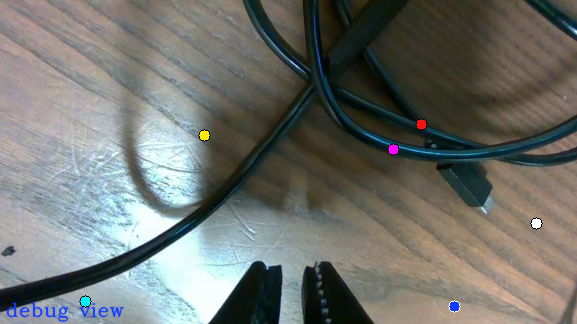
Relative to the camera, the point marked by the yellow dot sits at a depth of 4.3 inches.
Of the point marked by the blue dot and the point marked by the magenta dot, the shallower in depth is the point marked by the magenta dot.
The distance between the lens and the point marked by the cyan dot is 4.7 inches.
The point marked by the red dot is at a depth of 4.4 inches.
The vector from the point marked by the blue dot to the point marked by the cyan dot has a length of 5.8 inches.
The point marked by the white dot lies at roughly 5.2 inches from the camera.
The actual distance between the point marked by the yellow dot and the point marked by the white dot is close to 5.3 inches.
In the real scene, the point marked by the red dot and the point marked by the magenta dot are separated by 0.6 inches, point to point.
